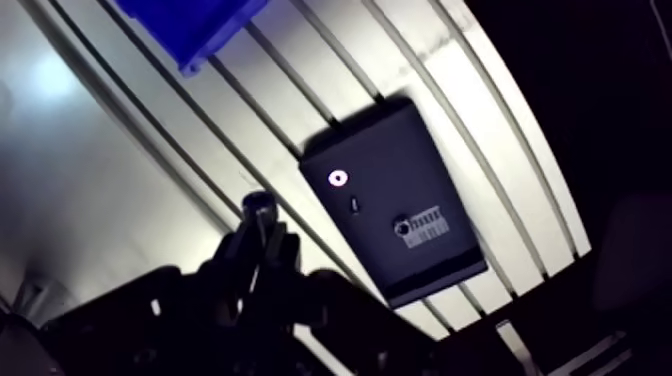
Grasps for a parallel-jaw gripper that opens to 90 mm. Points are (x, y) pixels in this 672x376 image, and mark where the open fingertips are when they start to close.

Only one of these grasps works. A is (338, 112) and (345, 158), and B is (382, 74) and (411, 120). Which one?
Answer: A

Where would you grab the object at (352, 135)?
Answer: [[339, 118], [361, 143]]

